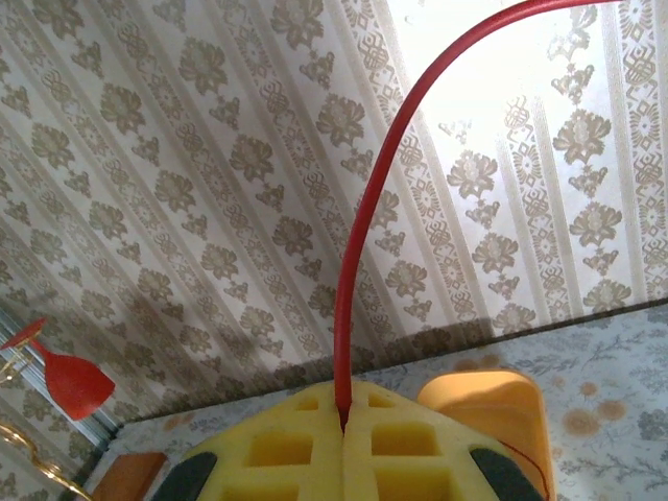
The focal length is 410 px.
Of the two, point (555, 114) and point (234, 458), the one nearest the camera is point (234, 458).
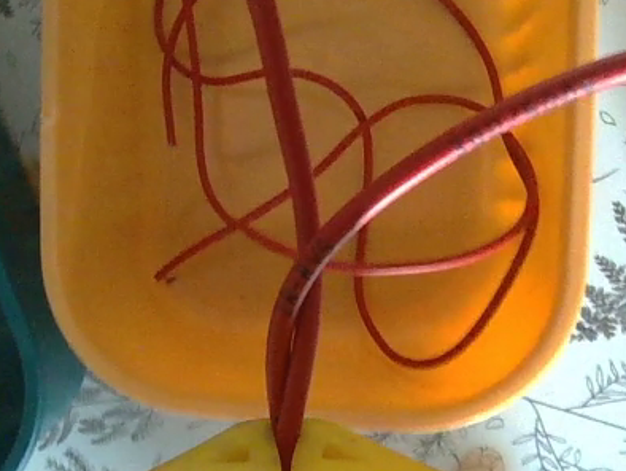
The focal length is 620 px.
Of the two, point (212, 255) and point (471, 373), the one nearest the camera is point (471, 373).
